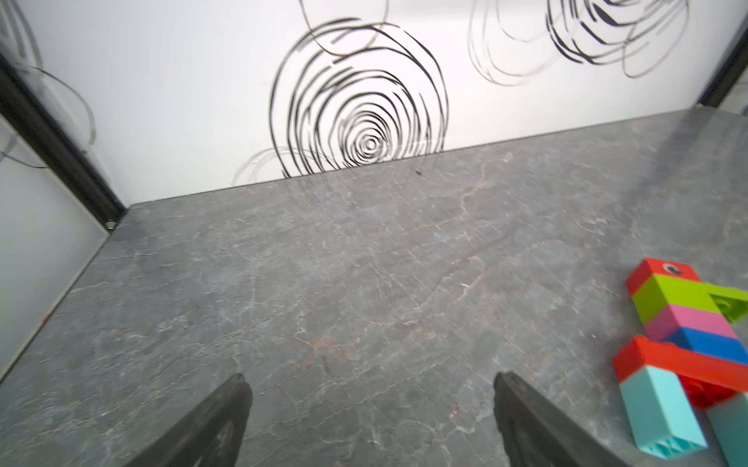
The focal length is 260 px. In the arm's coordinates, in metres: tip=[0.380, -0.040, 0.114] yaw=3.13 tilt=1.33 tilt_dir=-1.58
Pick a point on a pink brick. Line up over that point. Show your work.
Pink brick: at (676, 316)
Where the gripper would land: (378, 460)
Error right in the picture ≈ 0.228 m
Error up in the picture ≈ 0.073 m
Picture right, in the arm's axes = (cos(yaw), sin(yaw)) = (cos(3.13), sin(3.13)) = (-1.000, 0.012)
Picture up, in the arm's axes = (-sin(yaw), cos(yaw)) = (-0.012, -1.000)
Move = error right × picture right + error up × picture up = 0.228 × (-1.000, 0.012) + 0.073 × (-0.012, -1.000) = (-0.229, -0.070) m
Goal = tip + move = (0.380, -0.040) + (-0.229, -0.070) = (0.151, -0.110) m
Distance to move = √((-0.229)² + (-0.070)²) = 0.239 m
Lined up already (within 0.02 m)? 0.239 ≥ 0.02, so no
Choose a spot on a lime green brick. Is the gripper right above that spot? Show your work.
Lime green brick: at (663, 290)
Where the gripper would land: (378, 460)
Error right in the picture ≈ 0.236 m
Error up in the picture ≈ 0.094 m
Picture right, in the arm's axes = (cos(yaw), sin(yaw)) = (cos(3.13), sin(3.13)) = (-1.000, 0.012)
Picture up, in the arm's axes = (-sin(yaw), cos(yaw)) = (-0.012, -1.000)
Move = error right × picture right + error up × picture up = 0.236 × (-1.000, 0.012) + 0.094 × (-0.012, -1.000) = (-0.237, -0.091) m
Goal = tip + move = (0.380, -0.040) + (-0.237, -0.091) = (0.143, -0.131) m
Distance to move = √((-0.237)² + (-0.091)²) = 0.254 m
Lined up (within 0.02 m)? 0.254 ≥ 0.02, so no
